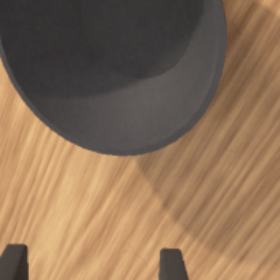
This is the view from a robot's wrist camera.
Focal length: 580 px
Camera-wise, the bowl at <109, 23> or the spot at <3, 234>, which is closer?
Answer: the bowl at <109, 23>
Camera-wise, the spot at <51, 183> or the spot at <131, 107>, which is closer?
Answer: the spot at <131, 107>
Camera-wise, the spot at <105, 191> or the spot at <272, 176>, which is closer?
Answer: the spot at <272, 176>
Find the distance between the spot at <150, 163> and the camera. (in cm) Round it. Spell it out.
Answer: twenty-nine centimetres
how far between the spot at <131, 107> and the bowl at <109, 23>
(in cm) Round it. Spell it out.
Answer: four centimetres
